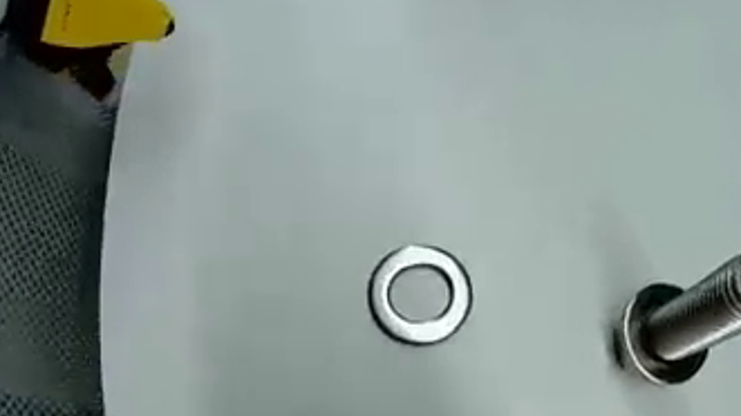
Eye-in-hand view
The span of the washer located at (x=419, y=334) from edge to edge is 3.6 cm.
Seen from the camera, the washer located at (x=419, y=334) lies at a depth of 16.2 cm.
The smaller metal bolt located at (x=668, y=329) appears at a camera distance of 13.0 cm.
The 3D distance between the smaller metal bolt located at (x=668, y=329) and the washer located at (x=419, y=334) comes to 8.4 cm.
